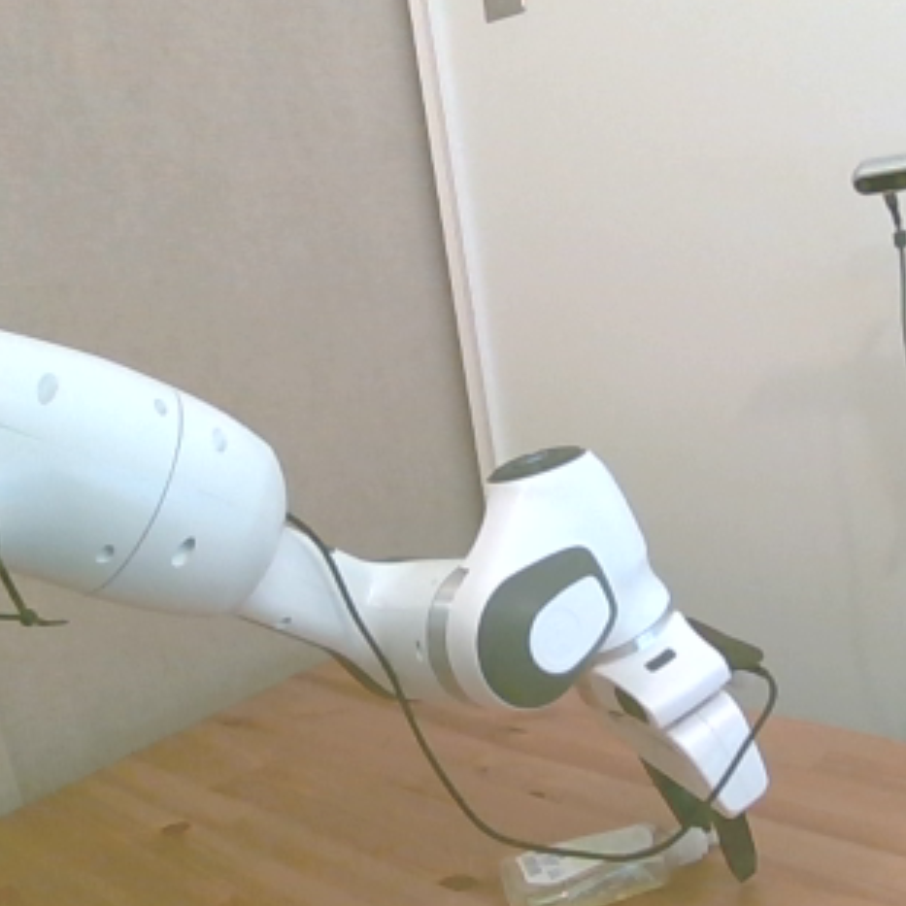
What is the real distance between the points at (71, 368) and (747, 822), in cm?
54.1
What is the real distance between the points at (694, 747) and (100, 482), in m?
0.400
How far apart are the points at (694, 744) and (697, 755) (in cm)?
0.8
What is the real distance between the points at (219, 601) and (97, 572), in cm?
6.4
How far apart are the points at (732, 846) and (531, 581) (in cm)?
27.1
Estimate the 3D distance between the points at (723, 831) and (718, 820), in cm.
1.1
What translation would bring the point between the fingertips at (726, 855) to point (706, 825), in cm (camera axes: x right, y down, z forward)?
-1.2, -1.4, 2.9
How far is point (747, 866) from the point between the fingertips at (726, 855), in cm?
4.7
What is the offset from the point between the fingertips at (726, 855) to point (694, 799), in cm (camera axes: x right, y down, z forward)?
-2.2, -3.6, 2.1
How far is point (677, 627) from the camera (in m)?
0.769
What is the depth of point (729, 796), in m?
0.734
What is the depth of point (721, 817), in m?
0.792
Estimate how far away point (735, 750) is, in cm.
73.3
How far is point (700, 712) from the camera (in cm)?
73.5
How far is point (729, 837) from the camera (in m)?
0.802
